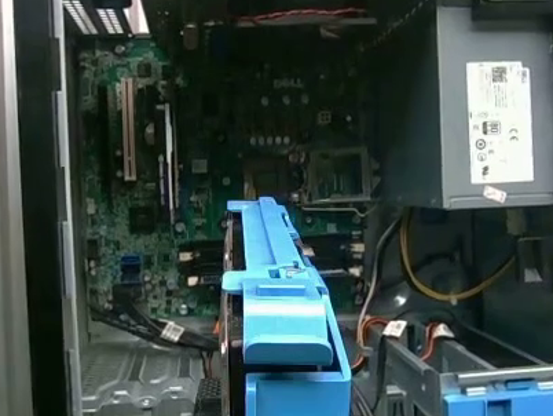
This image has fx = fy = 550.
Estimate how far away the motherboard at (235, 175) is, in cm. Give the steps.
Physical size ~ 24.8 cm
Edges: (83, 181), (374, 171)
Size in pixels = sqrt((374 - 83)**2 + (181 - 171)**2) = 291 px
Depth = focal length * physical size / size in pixels = 550 * 24.8 / 291 = 46.9 cm
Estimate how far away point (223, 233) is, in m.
0.48
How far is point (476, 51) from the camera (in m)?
0.35
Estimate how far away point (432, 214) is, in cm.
50.2
